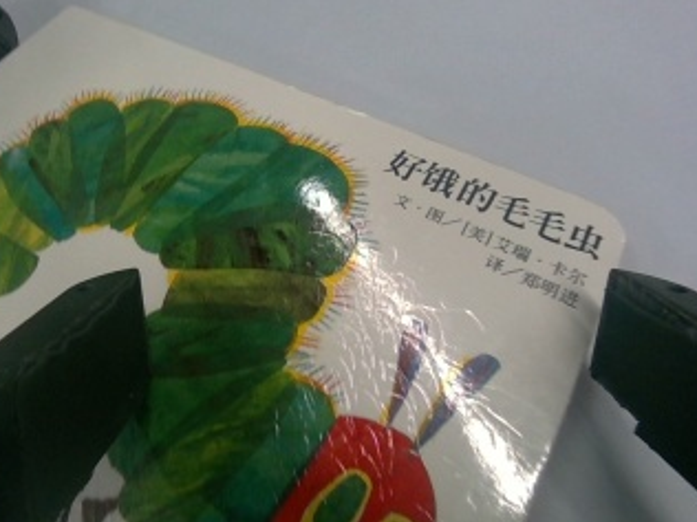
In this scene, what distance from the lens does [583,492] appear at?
0.315ft

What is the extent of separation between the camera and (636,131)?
5.49 inches

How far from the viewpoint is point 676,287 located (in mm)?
79

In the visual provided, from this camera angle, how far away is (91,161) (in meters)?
0.121

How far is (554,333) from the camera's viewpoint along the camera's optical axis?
0.100m

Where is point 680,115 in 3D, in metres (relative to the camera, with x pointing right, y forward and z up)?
(0.095, 0.141, 0.042)

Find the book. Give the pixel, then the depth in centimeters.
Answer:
[226,269], 10.6 centimeters

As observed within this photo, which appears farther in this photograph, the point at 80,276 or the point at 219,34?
the point at 219,34

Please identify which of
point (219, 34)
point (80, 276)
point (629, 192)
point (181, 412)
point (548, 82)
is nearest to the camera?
point (181, 412)

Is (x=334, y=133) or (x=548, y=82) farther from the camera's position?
(x=548, y=82)

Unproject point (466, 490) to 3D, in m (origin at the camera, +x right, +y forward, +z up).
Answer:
(0.021, 0.087, -0.041)

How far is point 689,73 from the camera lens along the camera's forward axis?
149 millimetres

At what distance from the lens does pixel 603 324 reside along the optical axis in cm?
8.4

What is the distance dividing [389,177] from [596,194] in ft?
0.187

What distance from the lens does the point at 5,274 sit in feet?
0.352

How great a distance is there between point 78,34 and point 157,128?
0.056 m

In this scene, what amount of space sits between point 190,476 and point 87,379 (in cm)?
3.1

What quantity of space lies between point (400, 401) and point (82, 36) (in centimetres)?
14.7
